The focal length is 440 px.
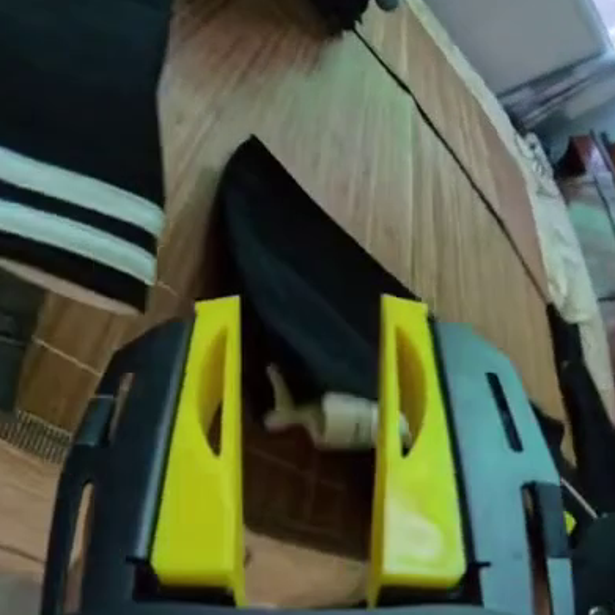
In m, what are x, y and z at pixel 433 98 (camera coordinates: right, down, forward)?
(0.339, -0.562, 1.090)

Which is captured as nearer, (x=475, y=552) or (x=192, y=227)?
(x=475, y=552)

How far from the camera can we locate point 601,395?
1.435m

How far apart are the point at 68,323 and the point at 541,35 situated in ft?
10.577

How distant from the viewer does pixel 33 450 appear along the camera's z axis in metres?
0.228

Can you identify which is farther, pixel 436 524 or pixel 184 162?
pixel 184 162

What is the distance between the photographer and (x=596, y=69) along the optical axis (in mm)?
2389

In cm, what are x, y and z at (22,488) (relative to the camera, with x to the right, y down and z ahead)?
(-17.5, 11.1, 22.6)

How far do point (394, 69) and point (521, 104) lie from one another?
7.618 feet

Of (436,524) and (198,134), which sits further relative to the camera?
(198,134)

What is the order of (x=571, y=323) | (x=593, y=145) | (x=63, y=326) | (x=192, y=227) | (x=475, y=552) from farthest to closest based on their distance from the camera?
(x=593, y=145) → (x=571, y=323) → (x=192, y=227) → (x=63, y=326) → (x=475, y=552)

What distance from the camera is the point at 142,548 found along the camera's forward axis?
2.43 inches

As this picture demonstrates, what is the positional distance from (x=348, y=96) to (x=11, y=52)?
24.70 inches

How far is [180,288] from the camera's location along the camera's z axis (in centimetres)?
33.7

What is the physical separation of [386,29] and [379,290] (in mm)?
869

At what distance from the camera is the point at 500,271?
103.7 centimetres

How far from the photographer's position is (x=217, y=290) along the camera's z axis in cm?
36.5

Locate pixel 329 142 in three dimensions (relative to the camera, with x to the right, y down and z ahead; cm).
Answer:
(3.1, -23.3, 60.0)

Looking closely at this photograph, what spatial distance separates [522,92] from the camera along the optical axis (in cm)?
267.2

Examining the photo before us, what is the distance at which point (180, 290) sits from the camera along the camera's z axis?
1.103 ft

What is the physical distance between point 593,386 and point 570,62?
235.5 centimetres

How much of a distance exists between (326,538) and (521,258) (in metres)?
1.163

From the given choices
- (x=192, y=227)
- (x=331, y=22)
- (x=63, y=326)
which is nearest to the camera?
(x=63, y=326)
